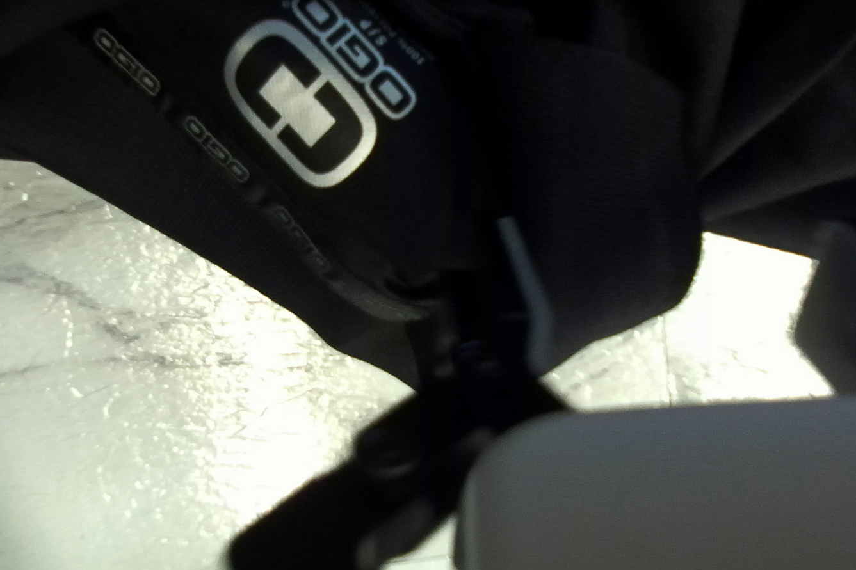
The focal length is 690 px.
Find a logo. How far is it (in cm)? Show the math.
Pixel: (298, 100)
Edge pixels: (241, 37), (357, 167)
Size in pixels = sqrt((357 - 241)**2 + (167 - 37)**2) = 174 px
Physical size ~ 3.8 cm
Distance from the camera = focal length * physical size / size in pixels = 690 * 3.8 / 174 = 15.1 cm
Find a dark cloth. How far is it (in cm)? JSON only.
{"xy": [708, 52], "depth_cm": 15.8}
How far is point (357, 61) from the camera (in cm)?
14.8
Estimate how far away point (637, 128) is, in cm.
14.6
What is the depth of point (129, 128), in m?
0.18
